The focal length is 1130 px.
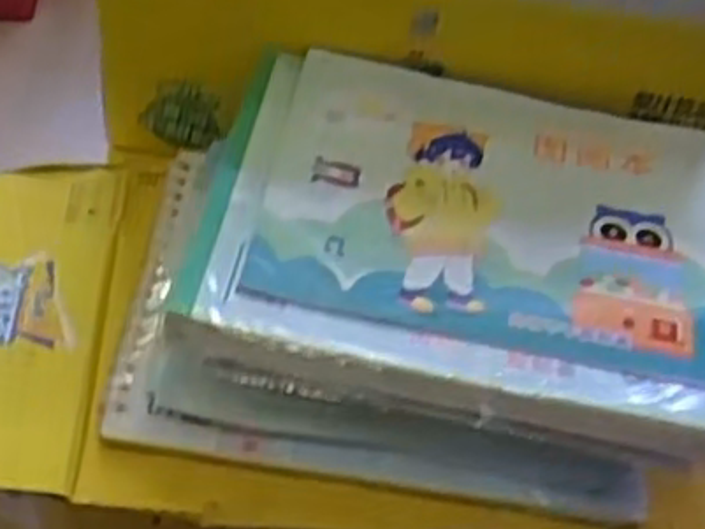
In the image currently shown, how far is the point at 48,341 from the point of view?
2.101 feet

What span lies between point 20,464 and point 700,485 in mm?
354

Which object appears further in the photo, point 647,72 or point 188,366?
point 647,72

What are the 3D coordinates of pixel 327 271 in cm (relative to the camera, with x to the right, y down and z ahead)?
(-1.3, 0.4, 58.5)

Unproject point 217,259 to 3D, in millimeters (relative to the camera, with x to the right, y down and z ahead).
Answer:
(-71, -3, 590)

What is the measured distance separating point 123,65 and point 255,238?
0.627 ft

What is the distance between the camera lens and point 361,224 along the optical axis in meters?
0.61

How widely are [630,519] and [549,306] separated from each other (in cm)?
12.3

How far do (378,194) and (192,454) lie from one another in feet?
0.57

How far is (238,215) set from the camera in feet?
1.96

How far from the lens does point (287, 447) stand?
60.1 cm

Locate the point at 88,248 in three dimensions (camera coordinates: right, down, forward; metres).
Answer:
(-0.161, -0.010, 0.685)

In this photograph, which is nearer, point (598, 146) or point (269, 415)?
point (269, 415)

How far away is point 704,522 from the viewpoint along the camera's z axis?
0.61m

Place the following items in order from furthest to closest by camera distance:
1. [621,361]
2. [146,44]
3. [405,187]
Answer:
[146,44], [405,187], [621,361]

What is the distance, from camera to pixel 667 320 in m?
0.58

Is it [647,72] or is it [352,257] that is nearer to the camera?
[352,257]

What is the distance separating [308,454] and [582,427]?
144 mm

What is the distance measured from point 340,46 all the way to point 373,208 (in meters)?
0.12

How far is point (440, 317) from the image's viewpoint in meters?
0.58

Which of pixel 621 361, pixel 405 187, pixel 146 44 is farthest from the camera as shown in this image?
pixel 146 44

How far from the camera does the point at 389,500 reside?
0.60m

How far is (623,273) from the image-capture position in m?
0.60
